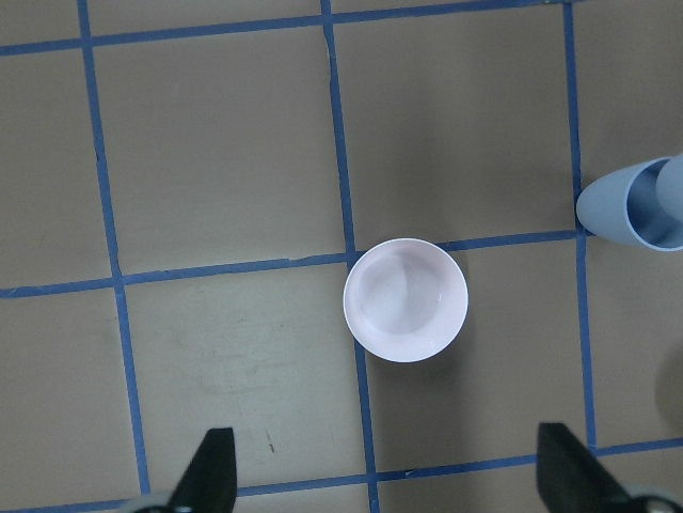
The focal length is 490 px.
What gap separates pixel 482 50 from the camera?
0.51 metres

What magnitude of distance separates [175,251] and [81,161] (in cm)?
13.1

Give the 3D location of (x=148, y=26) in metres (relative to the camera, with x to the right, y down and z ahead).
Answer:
(-0.196, -0.233, 0.496)

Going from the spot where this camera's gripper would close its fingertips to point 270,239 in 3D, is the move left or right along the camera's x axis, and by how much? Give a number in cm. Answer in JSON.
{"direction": "left", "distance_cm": 8.9}

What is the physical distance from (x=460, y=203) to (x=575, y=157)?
0.13 metres

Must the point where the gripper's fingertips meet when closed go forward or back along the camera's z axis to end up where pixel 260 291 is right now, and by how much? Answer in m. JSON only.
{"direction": "forward", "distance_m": 0.359}

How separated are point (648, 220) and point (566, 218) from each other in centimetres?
7.5

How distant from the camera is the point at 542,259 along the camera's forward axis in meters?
0.52

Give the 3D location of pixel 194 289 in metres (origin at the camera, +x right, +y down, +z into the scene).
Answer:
(-0.156, 0.032, 0.517)

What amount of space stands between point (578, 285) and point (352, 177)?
10.50 inches

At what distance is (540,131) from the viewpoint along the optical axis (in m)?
0.51

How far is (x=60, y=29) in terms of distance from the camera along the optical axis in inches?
19.45

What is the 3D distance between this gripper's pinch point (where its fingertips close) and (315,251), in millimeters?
366

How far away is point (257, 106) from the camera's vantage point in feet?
1.66

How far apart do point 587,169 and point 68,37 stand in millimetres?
547

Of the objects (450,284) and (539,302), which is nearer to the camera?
(450,284)

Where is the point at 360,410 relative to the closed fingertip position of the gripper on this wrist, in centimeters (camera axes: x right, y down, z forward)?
(0.5, 10.6, 37.1)

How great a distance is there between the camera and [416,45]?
1.654 feet

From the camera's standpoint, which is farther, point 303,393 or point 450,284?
point 303,393

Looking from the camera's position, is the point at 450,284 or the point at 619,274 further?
the point at 619,274

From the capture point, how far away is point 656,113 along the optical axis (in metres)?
0.52

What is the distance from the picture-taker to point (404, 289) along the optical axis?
1.703 ft

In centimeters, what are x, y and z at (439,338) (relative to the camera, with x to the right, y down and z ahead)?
(9.4, 7.9, 49.2)

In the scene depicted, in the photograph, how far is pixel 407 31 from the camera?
50.3 centimetres

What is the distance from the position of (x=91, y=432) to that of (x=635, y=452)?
590 millimetres
